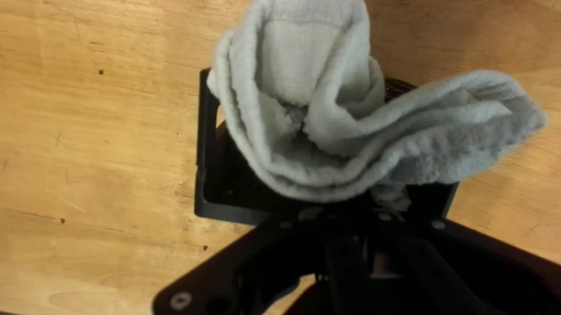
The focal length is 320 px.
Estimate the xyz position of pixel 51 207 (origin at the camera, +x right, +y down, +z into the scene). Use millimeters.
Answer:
(-242, 50, 337)

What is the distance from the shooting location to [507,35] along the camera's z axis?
257 mm

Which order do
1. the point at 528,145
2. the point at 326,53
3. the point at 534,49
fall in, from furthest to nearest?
the point at 528,145
the point at 534,49
the point at 326,53

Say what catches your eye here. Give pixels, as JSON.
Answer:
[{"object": "black box", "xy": [234, 212]}, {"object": "white towel", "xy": [342, 131]}]

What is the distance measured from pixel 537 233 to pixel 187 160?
13.86 inches

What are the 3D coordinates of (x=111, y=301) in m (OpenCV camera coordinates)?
(-0.200, 0.168, 0.379)

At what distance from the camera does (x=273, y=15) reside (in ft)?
0.41

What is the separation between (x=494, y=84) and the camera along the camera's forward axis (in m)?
0.12

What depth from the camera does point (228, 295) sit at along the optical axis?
0.09 metres

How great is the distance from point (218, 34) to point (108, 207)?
21.1cm

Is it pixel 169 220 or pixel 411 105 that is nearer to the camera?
pixel 411 105

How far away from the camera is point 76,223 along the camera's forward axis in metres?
0.34

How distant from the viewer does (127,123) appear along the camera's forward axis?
0.30m

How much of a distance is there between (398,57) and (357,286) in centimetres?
23.3

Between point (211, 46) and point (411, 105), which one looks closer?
point (411, 105)

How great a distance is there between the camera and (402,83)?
10.60 inches

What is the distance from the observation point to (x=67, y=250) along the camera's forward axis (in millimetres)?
357

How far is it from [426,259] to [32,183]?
1.242 ft
